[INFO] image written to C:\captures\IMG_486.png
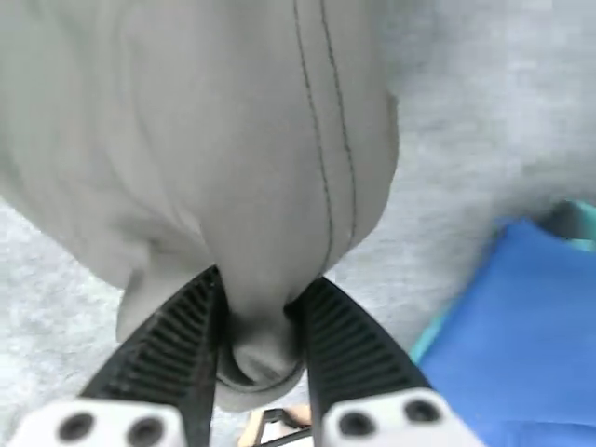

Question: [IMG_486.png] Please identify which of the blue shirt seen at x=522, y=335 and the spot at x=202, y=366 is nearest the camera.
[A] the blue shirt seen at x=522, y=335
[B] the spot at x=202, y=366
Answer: B

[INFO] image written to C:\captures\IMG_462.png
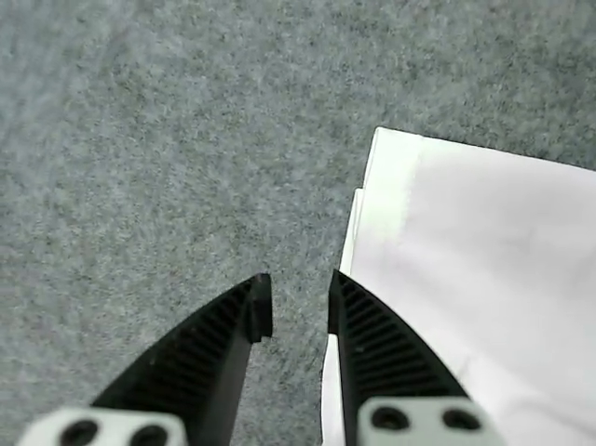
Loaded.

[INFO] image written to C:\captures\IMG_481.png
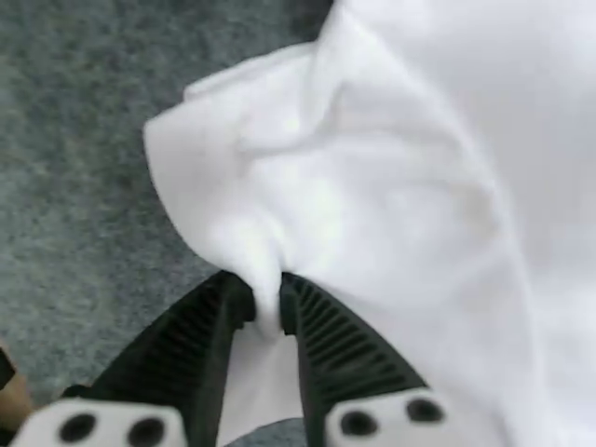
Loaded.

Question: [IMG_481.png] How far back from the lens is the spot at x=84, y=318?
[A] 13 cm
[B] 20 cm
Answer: A

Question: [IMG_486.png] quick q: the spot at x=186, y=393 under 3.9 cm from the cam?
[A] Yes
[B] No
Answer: B

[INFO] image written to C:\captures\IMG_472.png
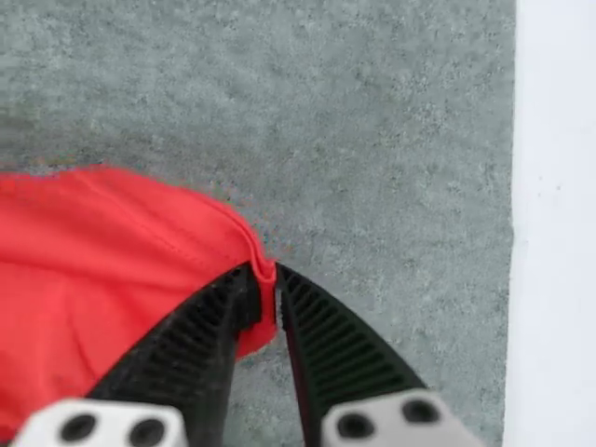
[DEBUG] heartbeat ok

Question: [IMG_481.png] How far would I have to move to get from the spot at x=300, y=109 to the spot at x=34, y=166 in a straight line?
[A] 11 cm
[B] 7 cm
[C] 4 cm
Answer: B

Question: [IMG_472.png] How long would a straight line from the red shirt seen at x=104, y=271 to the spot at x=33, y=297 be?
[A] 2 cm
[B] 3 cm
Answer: B

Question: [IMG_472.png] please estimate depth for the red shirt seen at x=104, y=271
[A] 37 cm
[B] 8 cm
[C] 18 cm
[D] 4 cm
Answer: C

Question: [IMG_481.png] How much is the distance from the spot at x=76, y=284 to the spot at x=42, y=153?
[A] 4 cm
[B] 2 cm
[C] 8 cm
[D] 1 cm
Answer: A

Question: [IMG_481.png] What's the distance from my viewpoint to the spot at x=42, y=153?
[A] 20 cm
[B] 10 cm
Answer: B

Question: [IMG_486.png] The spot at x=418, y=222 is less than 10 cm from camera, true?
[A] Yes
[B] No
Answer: B

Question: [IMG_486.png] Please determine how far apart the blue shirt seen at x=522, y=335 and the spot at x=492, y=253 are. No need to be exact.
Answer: 4 cm

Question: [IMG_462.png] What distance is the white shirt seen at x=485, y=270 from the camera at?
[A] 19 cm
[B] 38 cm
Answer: A

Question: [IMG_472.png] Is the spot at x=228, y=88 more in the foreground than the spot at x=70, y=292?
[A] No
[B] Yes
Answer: A

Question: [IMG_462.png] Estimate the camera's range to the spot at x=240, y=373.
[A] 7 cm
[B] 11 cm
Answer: B

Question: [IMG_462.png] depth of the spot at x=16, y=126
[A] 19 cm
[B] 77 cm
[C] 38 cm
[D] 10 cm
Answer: A

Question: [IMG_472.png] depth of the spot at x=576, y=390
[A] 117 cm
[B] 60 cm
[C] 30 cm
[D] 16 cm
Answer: C

